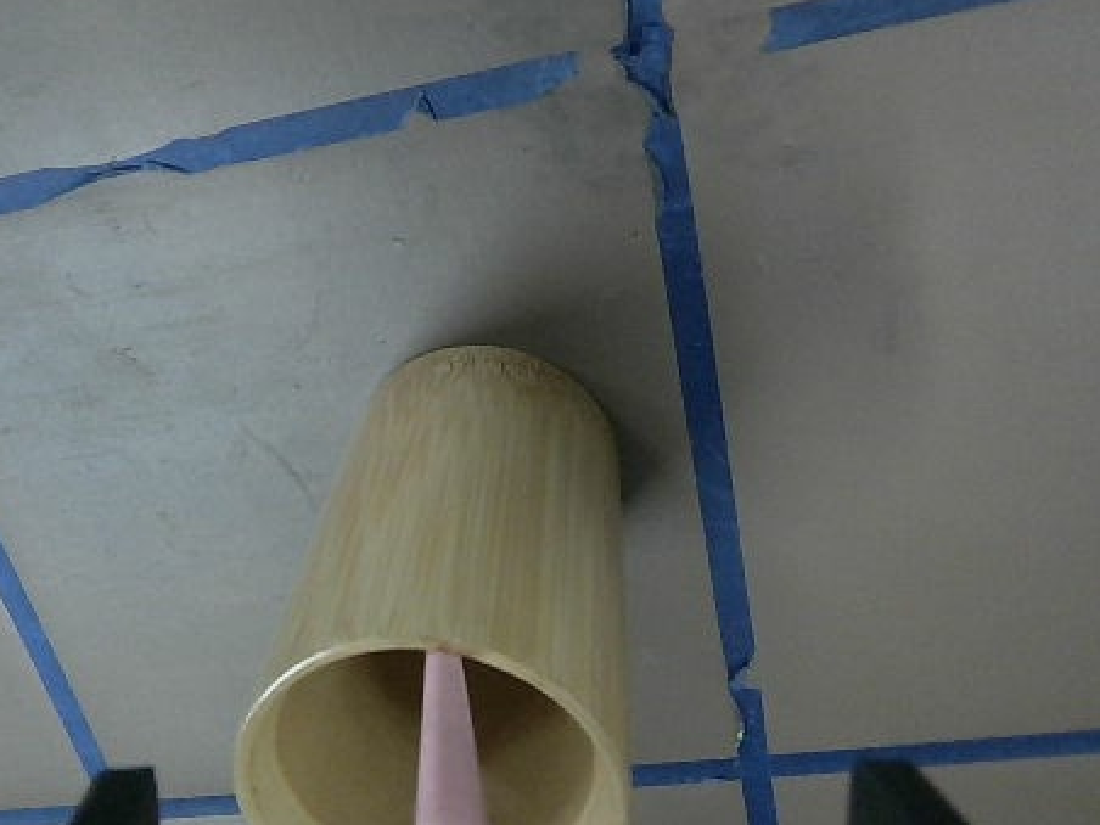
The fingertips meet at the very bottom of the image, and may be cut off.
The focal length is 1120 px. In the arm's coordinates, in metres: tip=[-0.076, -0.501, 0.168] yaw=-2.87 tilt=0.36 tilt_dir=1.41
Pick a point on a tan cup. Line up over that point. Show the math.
Tan cup: pixel (470, 522)
Spot straight below the gripper: (553, 339)
Error right in the image ≈ -0.013 m
Error up in the image ≈ -0.007 m
Image right, in the arm's axes = (cos(yaw), sin(yaw)) = (cos(-2.87), sin(-2.87)) = (-0.963, -0.268)
Image up, in the arm's axes = (-sin(yaw), cos(yaw)) = (0.268, -0.963)
Move = error right · image right + error up · image up = -0.013 · (-0.963, -0.268) + (-0.007) · (0.268, -0.963) = (0.011, 0.010) m
Goal = tip + move = (-0.076, -0.501) + (0.011, 0.010) = (-0.065, -0.491) m
Length of the move = √(0.011² + 0.010²) = 0.015 m
Lined up before the move (within 0.02 m)? 0.015 < 0.02, so yes
